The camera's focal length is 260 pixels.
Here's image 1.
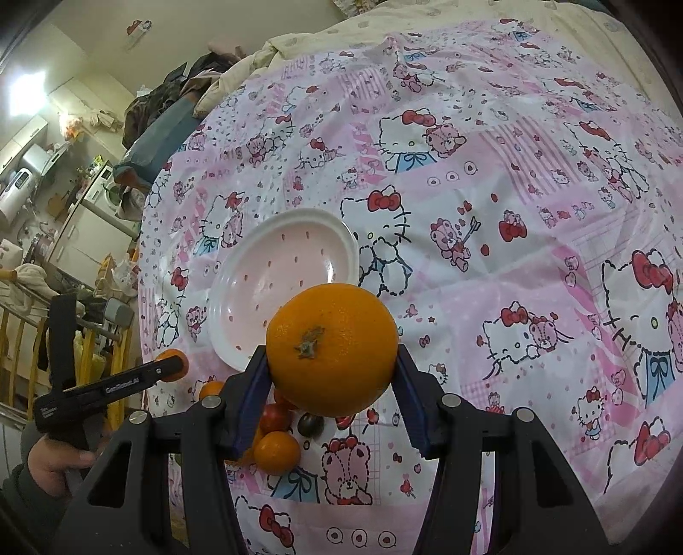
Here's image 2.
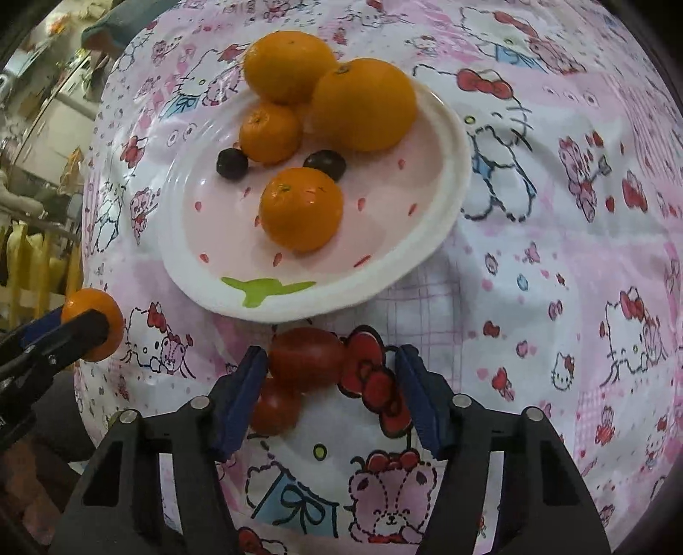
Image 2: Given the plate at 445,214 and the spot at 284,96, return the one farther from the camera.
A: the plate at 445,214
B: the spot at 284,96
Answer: B
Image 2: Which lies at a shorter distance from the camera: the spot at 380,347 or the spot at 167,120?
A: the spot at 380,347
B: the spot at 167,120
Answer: A
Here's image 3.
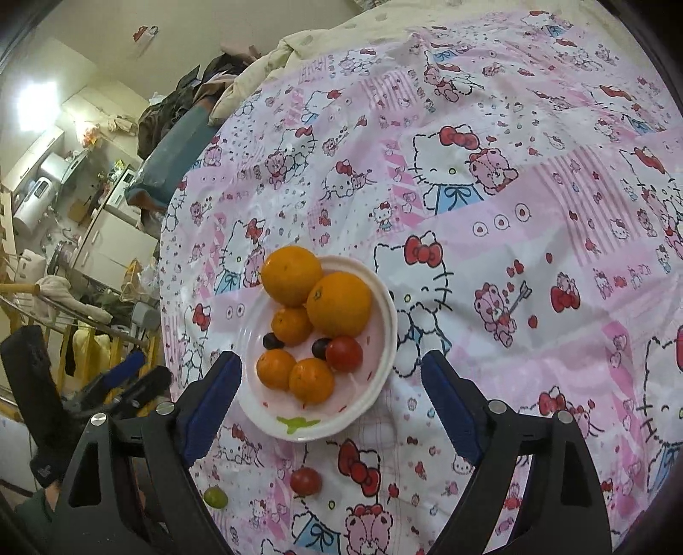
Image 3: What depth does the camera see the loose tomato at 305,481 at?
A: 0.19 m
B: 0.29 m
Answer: A
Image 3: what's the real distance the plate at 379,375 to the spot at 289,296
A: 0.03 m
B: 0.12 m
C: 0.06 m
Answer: B
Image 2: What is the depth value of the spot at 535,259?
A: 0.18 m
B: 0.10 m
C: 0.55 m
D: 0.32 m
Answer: B
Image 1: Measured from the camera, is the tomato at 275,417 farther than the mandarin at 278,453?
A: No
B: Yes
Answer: B
